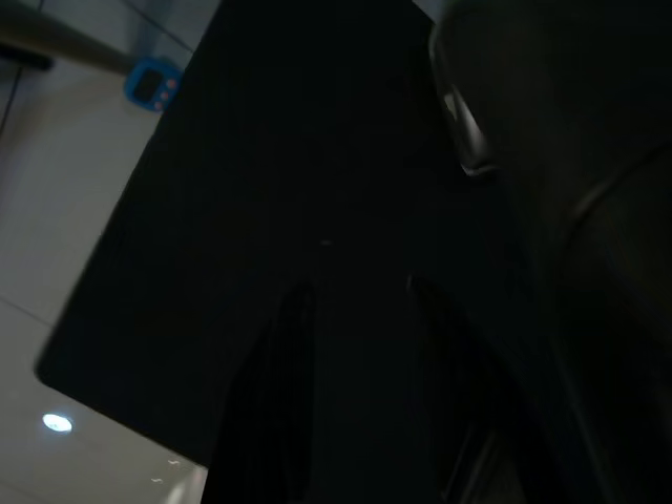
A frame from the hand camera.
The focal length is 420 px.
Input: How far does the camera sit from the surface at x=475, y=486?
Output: ~67 millimeters
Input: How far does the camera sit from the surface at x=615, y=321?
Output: ~105 millimeters
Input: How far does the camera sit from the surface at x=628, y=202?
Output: ~107 millimeters
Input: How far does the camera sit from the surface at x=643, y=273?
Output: ~101 millimeters
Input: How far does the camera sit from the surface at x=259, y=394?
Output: ~66 millimeters
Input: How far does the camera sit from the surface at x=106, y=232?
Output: ~256 millimeters
